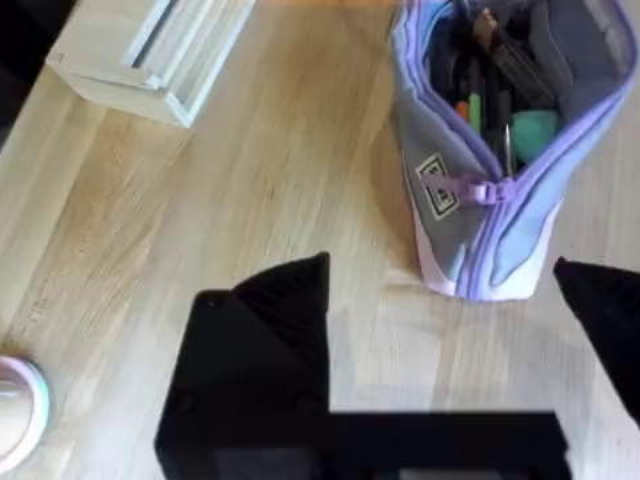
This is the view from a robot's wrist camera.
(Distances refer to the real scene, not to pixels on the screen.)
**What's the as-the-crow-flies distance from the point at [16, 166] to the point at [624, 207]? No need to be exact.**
about 486 millimetres

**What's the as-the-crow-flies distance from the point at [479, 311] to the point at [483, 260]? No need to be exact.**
about 54 millimetres

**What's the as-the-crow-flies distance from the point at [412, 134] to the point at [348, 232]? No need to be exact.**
about 86 millimetres

